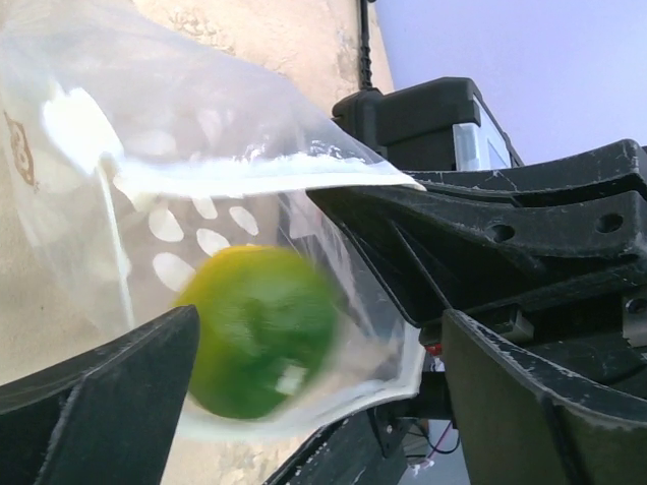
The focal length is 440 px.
<question>Depth estimate for the point at (407, 22), please. Measure in m.</question>
<answer>0.789</answer>
<question>Depth estimate for the point at (485, 450), please. Measure in m.</question>
<answer>0.101</answer>
<question>The point at (12, 302) is less than 0.5 m from camera, true? True or false?</question>
<answer>True.</answer>
<question>Which one is more in the foreground, the point at (482, 406) or the point at (319, 447)?</question>
<answer>point at (482, 406)</answer>
